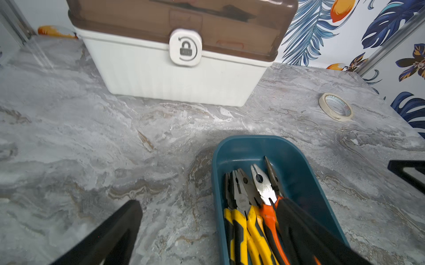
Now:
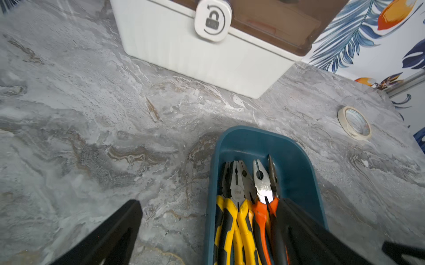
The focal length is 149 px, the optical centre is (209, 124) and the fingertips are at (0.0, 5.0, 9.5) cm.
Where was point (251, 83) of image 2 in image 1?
[234, 93]
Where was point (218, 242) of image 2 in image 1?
[233, 256]
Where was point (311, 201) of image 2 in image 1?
[313, 190]
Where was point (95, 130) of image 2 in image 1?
[92, 175]
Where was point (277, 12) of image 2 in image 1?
[241, 30]
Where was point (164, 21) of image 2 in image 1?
[142, 58]
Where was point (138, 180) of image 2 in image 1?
[143, 214]
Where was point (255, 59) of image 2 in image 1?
[232, 73]
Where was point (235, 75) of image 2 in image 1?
[217, 90]
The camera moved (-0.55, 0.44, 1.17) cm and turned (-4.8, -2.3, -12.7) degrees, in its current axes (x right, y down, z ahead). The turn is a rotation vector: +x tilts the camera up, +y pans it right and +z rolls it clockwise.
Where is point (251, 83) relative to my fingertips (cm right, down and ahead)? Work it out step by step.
Match in image 1: (234, 93)
Lens distortion: small
With the camera's turn undone = (234, 93) rotated by (4.8, 2.3, 12.7) degrees = (249, 87)
Shift in y = 87 − 83 = 4 px, too small to triangulate
Depth by eye ≈ 30.5 cm
Right of the camera ≈ 8.7 cm
Down from the camera ≈ -8.0 cm
Offset = (right, down, depth) − fingertips = (8.7, -8.0, 30.5) − (0.0, 5.0, 9.5) = (8.7, -13.0, 21.0) cm
Is that point where the fingertips would close? no
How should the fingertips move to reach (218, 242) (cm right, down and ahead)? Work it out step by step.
Match in image 1: (233, 256)
Lens distortion: small
With the camera's turn undone = (233, 256) rotated by (4.8, 2.3, 12.7) degrees = (211, 238)
Shift in x = 211 − 218 = -7 px, too small to triangulate
Depth by eye ≈ 19.0 cm
Right of the camera ≈ 1.1 cm
Down from the camera ≈ 14.2 cm
Offset = (right, down, depth) − fingertips = (1.1, 14.2, 19.0) − (0.0, 5.0, 9.5) = (1.1, 9.2, 9.5) cm
Is that point where the fingertips would close? no
